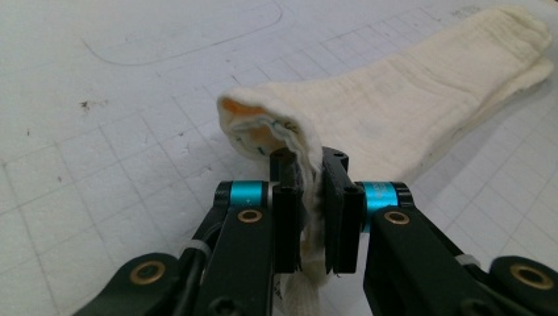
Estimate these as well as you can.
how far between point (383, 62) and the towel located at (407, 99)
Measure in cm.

3.3 cm

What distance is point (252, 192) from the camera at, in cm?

8.1 cm

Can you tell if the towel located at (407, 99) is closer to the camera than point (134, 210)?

no

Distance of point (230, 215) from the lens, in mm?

69 mm

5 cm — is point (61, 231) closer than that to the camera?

no

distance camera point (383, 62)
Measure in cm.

18.9 cm

